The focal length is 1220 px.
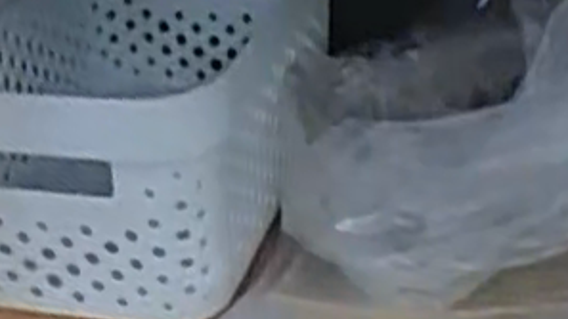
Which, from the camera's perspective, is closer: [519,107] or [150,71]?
[519,107]

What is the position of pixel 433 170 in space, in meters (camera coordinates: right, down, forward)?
(0.057, 0.004, 0.461)

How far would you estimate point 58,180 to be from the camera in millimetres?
520

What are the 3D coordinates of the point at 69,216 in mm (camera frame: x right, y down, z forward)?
(-94, 25, 531)

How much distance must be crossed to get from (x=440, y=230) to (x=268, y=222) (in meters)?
0.157

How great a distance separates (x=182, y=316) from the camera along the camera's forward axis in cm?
54.8

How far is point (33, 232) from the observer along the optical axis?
1.777ft

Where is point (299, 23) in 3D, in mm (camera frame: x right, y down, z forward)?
(9, -77, 693)

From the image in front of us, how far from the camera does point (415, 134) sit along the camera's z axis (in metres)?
0.451

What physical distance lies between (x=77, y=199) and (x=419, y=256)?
154 millimetres

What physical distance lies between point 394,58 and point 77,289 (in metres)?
0.217

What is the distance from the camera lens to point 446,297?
0.481m

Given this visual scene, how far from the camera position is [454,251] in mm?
467

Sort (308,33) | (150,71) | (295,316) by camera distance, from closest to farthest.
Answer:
(295,316) < (308,33) < (150,71)

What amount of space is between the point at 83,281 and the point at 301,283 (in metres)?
0.100

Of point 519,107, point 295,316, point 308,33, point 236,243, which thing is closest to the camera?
point 519,107

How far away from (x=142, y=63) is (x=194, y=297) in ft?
0.847

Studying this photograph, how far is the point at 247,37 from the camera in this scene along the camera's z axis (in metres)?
0.740

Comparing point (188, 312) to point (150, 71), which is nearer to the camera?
point (188, 312)

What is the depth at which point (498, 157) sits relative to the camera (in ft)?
1.473

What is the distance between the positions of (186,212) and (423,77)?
7.66 inches

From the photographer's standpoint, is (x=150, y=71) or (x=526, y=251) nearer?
(x=526, y=251)

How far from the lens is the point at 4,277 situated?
1.842 ft
